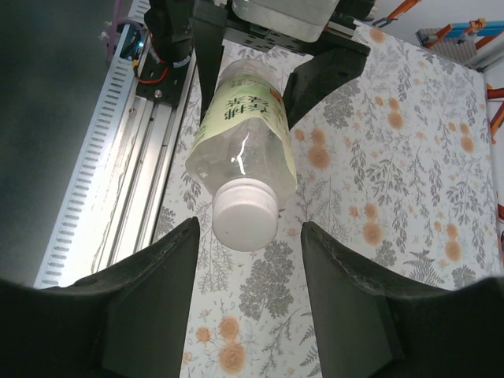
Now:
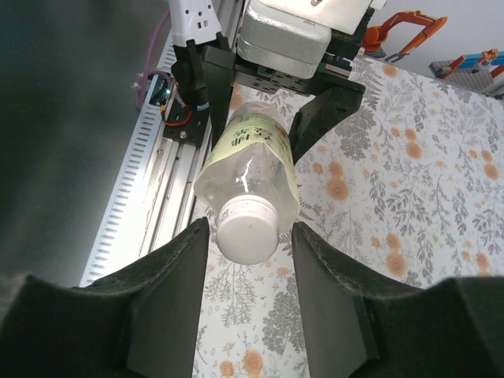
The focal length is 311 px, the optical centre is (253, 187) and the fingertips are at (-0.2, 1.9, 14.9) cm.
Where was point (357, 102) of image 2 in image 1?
[360, 66]
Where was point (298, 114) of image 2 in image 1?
[292, 75]
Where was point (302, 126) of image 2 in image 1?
[297, 89]
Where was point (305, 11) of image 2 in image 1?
out of view
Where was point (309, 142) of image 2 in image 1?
[306, 108]
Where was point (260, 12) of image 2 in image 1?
out of view
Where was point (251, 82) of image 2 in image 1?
[243, 39]
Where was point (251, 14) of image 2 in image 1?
out of view
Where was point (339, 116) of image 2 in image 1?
[340, 81]
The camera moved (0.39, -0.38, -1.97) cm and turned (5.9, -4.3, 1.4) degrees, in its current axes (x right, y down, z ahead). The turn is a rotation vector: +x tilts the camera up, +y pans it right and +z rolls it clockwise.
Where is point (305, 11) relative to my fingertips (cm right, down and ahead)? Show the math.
Match in image 1: out of view, so can't triangulate
Depth ≈ 14.1 cm
Right of the camera = (x - centre x) * depth / focal length = (305 - 253) * 14.1 / 311 = 2.4 cm
Down from the camera = (y - centre y) * depth / focal length = (11 - 187) * 14.1 / 311 = -8.0 cm
Offset = (right, down, depth) - fingertips = (2.4, -8.0, 14.1) - (-0.2, 1.9, 14.9) = (2.6, -9.9, -0.8) cm
If I closed now, would that point be between the fingertips? no
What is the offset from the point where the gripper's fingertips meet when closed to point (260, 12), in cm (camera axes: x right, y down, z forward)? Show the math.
Match in image 1: out of view, so can't triangulate
Depth ≈ 13.8 cm
Right of the camera = (x - centre x) * depth / focal length = (260 - 253) * 13.8 / 311 = 0.3 cm
Down from the camera = (y - centre y) * depth / focal length = (12 - 187) * 13.8 / 311 = -7.8 cm
Offset = (right, down, depth) - fingertips = (0.3, -7.8, 13.8) - (-0.2, 1.9, 14.9) = (0.5, -9.7, -1.1) cm
If I closed now, would that point be between the fingertips? no
